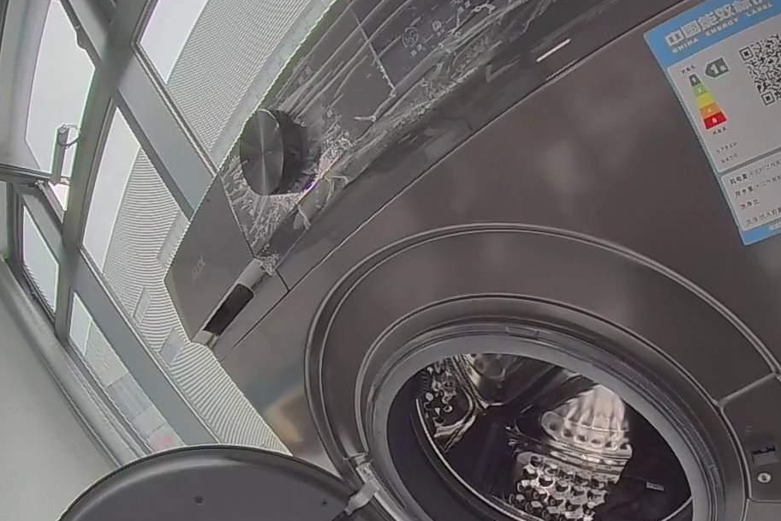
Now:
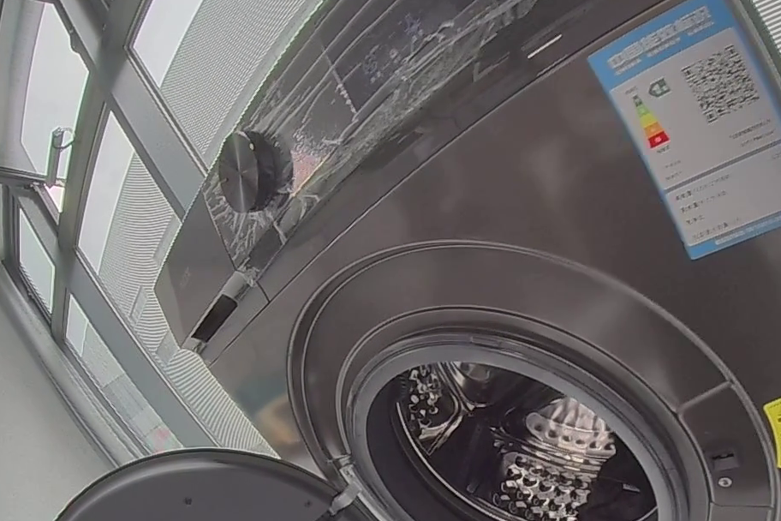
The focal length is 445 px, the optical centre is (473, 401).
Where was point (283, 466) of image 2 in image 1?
[298, 463]
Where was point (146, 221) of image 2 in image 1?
[152, 219]
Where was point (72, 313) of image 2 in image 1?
[75, 311]
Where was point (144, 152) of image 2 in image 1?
[150, 148]
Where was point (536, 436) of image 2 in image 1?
[551, 436]
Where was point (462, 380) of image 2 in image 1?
[477, 378]
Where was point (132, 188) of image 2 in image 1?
[137, 186]
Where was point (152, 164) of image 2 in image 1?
[159, 160]
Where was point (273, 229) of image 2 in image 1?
[296, 213]
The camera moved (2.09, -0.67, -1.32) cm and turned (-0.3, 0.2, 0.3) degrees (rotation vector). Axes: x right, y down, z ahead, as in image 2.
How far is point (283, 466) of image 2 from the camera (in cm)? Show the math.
Match in image 1: (298, 463)
Lens distortion: too large to triangulate
Depth by eye ≈ 46.2 cm
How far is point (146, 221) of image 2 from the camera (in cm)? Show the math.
Match in image 1: (152, 219)
Lens distortion: too large to triangulate
Depth by eye ≈ 159.2 cm
